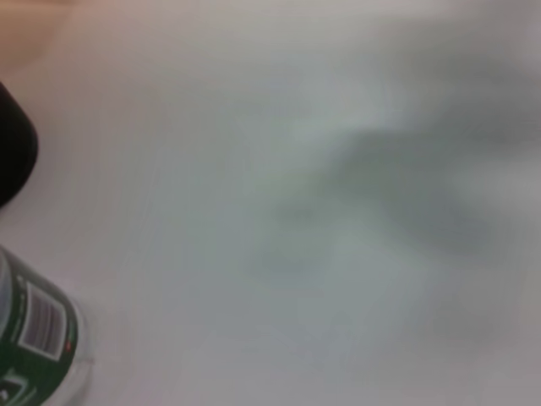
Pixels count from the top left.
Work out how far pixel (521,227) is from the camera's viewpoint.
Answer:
That's 24.7 centimetres.
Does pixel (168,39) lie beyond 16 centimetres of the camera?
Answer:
Yes.
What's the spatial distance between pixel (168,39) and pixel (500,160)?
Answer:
The distance is about 20.1 centimetres.
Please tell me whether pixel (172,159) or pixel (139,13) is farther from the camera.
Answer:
Pixel (139,13) is the farther one.
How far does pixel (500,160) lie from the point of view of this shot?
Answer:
I'd estimate 26.4 centimetres.
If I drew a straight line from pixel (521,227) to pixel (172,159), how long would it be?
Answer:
Close to 17.7 centimetres.
